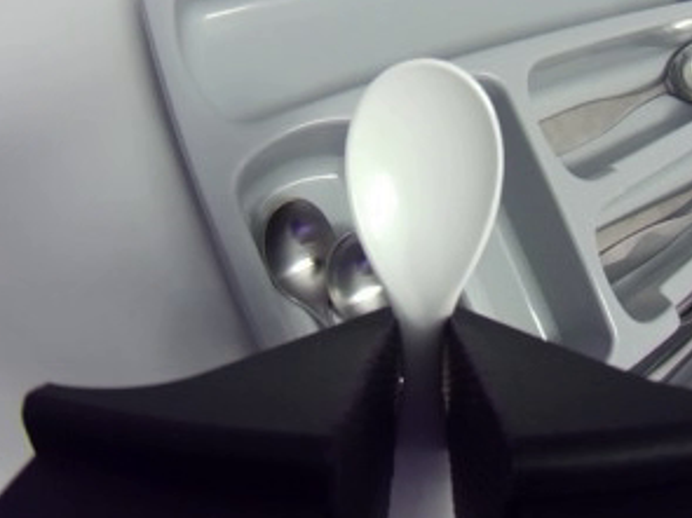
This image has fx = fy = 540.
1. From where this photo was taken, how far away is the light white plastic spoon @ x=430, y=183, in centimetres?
10.3 cm
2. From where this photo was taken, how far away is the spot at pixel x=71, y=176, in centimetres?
18.6 cm
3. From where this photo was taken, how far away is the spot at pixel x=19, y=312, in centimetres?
17.5 cm
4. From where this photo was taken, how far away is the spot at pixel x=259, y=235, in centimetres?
18.9 cm
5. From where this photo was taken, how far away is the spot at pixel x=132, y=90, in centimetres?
19.6 cm
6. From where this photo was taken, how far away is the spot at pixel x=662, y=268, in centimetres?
23.9 cm
